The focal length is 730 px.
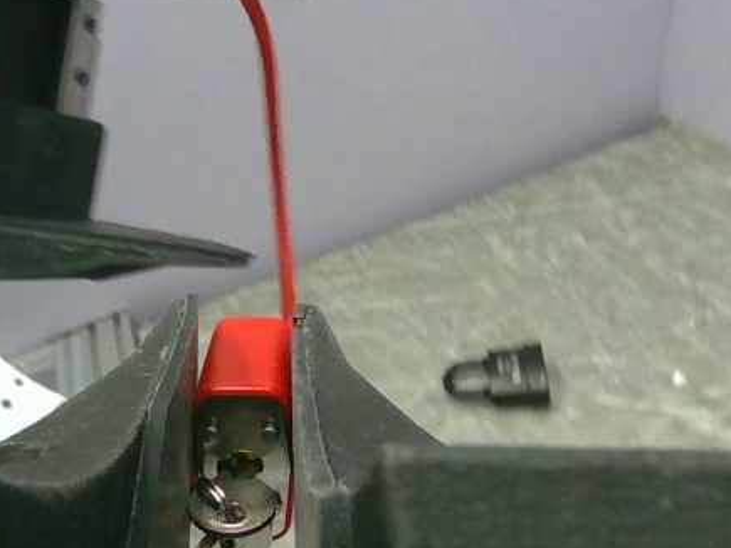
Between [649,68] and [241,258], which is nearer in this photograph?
[241,258]

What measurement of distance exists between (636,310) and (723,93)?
0.320m

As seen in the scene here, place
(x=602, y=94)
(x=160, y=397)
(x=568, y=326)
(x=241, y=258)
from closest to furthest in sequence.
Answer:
(x=160, y=397) < (x=241, y=258) < (x=568, y=326) < (x=602, y=94)

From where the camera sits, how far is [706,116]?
2.961ft

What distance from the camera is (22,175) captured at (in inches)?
9.34

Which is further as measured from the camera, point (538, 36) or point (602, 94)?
point (602, 94)

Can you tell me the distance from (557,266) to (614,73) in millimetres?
288

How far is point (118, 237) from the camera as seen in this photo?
0.218m

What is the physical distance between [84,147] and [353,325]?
522mm

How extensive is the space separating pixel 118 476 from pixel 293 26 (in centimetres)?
70.0

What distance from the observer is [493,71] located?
83.4 centimetres

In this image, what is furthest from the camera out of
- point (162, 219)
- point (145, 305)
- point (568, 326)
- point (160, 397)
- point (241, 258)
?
point (145, 305)

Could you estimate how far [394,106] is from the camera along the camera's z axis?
808 mm

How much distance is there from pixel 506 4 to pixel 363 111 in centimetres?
19.1

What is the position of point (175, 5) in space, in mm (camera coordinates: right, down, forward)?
(-177, -250, 651)

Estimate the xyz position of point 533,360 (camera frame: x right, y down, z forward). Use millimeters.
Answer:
(141, 73, 651)

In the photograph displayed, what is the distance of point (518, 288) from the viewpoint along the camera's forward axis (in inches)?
30.01

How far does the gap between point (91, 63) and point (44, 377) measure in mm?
601

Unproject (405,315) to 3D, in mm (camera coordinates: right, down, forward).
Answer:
(39, 41, 756)

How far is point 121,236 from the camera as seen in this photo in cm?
21.9

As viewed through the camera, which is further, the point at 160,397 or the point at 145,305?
the point at 145,305

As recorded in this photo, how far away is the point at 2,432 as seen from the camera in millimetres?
485

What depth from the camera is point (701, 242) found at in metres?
0.768
